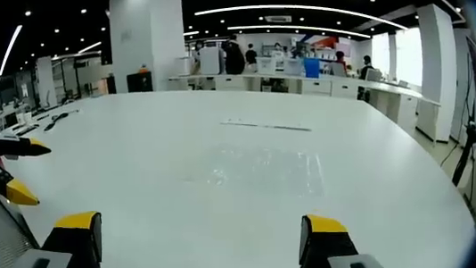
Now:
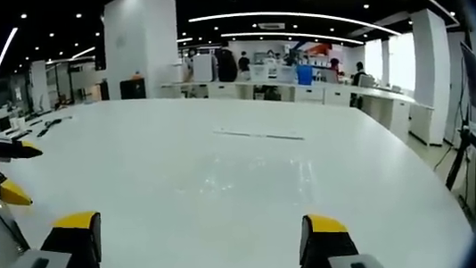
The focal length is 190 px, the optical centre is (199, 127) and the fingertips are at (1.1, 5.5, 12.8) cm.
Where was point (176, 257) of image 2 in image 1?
[179, 251]
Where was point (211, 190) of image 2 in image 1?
[217, 182]
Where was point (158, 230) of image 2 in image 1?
[162, 222]
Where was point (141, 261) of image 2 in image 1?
[144, 255]
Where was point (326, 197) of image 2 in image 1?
[333, 190]
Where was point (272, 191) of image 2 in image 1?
[278, 183]
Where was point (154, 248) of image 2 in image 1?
[158, 242]
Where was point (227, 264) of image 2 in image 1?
[231, 258]
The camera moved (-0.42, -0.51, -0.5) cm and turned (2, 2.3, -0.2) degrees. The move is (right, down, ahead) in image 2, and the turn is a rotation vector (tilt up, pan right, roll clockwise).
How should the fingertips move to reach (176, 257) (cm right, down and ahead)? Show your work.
In image 1: (179, 251)
Lens distortion: too large to triangulate
Depth: about 19.1 cm
Right of the camera: about -2.8 cm
Down from the camera: about 15.9 cm
From the fingertips = (right, down, depth) - fingertips = (-2.8, 15.9, 19.1) - (1.1, 5.5, 12.8) = (-3.9, 10.4, 6.3) cm
Between the fingers? no
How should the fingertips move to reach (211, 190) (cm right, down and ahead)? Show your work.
In image 1: (217, 182)
Lens distortion: small
Without the rotation = (217, 182) rotated by (-2, -2.3, 0.2) degrees = (209, 189)
Disparity in x = 209 - 211 = -2 px, too small to triangulate
Depth: about 32.8 cm
Right of the camera: about 2.3 cm
Down from the camera: about 11.3 cm
From the fingertips = (right, down, depth) - fingertips = (2.3, 11.3, 32.8) - (1.1, 5.5, 12.8) = (1.2, 5.8, 20.0) cm
Between the fingers? no
